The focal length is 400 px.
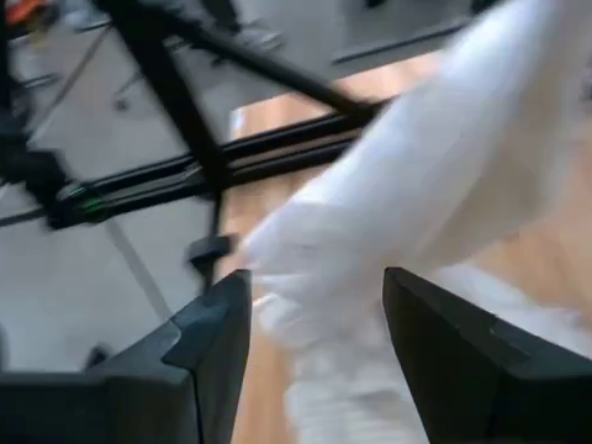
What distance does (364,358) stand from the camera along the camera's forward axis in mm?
317

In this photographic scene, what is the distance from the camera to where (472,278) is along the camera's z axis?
336mm

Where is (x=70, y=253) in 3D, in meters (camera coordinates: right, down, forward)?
(-0.962, 0.134, 1.667)

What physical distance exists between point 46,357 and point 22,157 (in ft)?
3.658

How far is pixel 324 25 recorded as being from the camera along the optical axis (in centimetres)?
239.7

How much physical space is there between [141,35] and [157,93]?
0.057 metres

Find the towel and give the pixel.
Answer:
[382, 211]

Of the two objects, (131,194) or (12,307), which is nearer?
(131,194)

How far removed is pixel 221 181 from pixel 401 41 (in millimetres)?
1880

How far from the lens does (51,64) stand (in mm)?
2934

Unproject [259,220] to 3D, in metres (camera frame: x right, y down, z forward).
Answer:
(-0.043, -0.002, 0.463)

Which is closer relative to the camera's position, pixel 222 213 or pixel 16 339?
pixel 222 213

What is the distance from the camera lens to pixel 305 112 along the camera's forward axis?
55.5 cm

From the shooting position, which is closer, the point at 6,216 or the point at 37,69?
the point at 6,216

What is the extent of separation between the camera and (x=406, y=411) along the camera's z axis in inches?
11.41

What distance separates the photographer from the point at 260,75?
0.405 metres

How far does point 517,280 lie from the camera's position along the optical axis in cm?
33.8

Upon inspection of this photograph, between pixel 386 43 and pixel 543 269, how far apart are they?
6.531ft
